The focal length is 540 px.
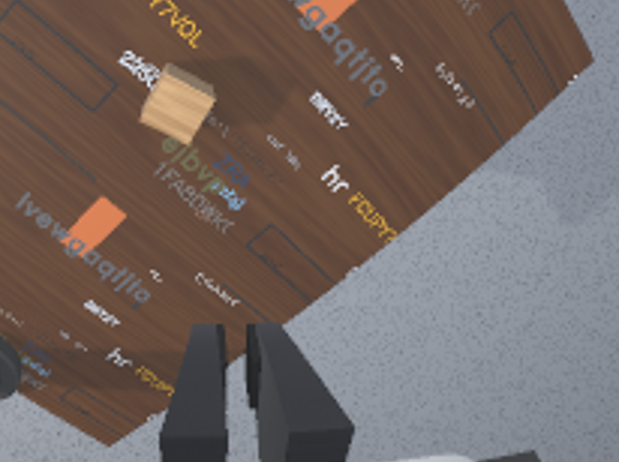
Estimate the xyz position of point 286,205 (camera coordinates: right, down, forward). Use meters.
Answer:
(-0.019, -0.021, 0.450)

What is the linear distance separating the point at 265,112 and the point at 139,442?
5.997 ft

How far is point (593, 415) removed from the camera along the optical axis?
241.3 cm

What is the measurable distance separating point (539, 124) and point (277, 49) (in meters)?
1.37

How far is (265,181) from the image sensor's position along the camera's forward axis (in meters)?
0.43

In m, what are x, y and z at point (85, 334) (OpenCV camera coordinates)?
(-0.209, 0.100, 0.476)

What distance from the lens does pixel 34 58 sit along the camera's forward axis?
346 mm

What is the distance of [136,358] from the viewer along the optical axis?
50.2 centimetres

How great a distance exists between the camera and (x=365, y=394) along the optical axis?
1.95 meters

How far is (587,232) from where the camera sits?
1.79m

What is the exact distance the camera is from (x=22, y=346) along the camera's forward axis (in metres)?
0.47

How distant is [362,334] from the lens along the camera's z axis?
5.885ft

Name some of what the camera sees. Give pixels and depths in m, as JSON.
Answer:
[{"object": "block", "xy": [178, 103], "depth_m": 0.351}]
